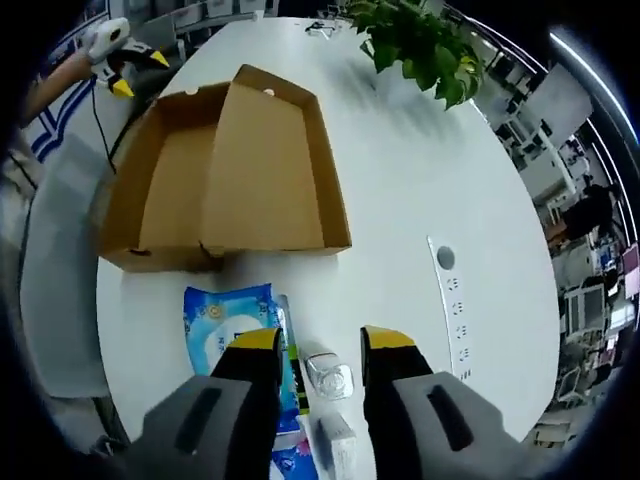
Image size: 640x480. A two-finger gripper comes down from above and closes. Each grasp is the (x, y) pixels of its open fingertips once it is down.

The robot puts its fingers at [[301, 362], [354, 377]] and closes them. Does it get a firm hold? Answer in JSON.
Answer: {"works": true}

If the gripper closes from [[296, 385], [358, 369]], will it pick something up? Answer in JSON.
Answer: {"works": true}

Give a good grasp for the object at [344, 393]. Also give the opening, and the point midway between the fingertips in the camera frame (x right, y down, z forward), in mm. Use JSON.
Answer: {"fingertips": [[296, 378], [355, 364]], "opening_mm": 50, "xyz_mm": [5, 111, 146]}

